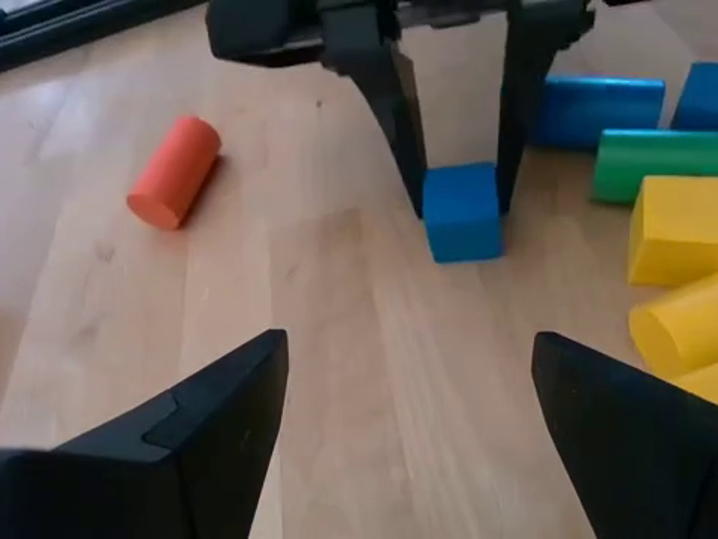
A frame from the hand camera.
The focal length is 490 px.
**Question:** What's the depth to the spot at pixel x=261, y=412? Roughly is fine. Write numbers in words.
**Answer:** Nine centimetres.

**Question:** What's the distance between the spot at pixel x=127, y=136 and the spot at pixel x=579, y=93? Roughly is fine. Write numbers in words.
**Answer:** Twenty-eight centimetres.

**Question:** How far from the camera would you say the spot at pixel x=590, y=136 is? Roughly is fine. Write numbers in words.
**Answer:** Twenty-one centimetres.

**Question:** I want the one farther from the camera, the spot at pixel x=642, y=487 or the spot at pixel x=715, y=364.
**Answer:** The spot at pixel x=715, y=364.

**Question:** Between the spot at pixel x=590, y=136 and the spot at pixel x=642, y=487, how far is it? Roughly is fine. Write numbers in words.
**Answer:** Eighteen centimetres.

**Question:** What's the depth of the spot at pixel x=374, y=369 in this frame? Roughly is fine. Write numbers in words.
**Answer:** Nineteen centimetres.

**Question:** Between the spot at pixel x=127, y=136 and the spot at pixel x=579, y=93, which is at greater depth?
**Answer:** The spot at pixel x=127, y=136.

